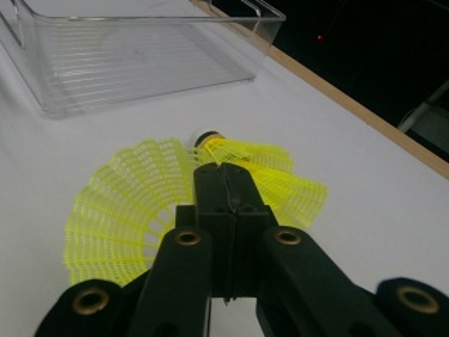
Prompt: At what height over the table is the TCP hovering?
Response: 3.5 inches

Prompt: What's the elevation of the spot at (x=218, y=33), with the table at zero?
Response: 2.6 inches

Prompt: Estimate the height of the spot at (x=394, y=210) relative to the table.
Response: 0.0 inches

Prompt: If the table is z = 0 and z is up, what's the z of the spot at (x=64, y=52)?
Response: 2.2 inches

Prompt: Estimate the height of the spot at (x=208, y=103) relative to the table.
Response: 0.0 inches

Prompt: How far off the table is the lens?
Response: 6.6 inches

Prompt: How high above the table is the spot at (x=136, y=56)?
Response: 1.8 inches

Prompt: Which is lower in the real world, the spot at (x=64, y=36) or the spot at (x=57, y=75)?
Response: the spot at (x=57, y=75)

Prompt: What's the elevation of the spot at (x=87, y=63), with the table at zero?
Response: 1.7 inches

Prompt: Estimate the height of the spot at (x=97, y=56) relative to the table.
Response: 1.9 inches

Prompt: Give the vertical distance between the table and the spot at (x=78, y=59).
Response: 1.9 inches

